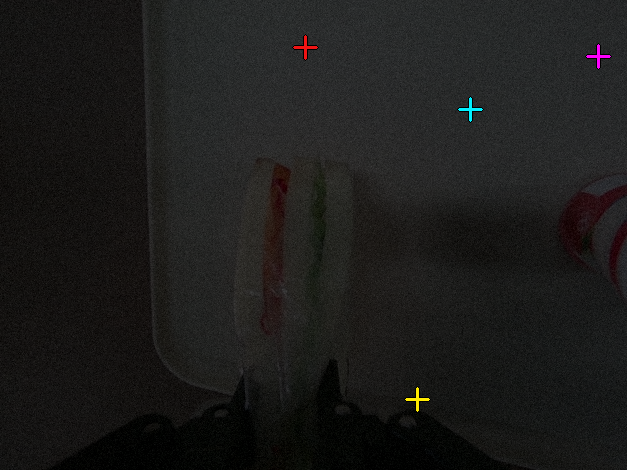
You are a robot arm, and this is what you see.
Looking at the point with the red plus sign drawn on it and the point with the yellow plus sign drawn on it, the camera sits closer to the point with the red plus sign drawn on it.
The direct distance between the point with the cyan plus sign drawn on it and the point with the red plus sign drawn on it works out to 9.0 cm.
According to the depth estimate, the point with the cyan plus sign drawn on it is 18.7 cm from the camera.
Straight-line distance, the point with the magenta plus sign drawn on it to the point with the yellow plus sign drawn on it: 20.4 cm.
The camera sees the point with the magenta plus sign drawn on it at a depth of 17.0 cm.
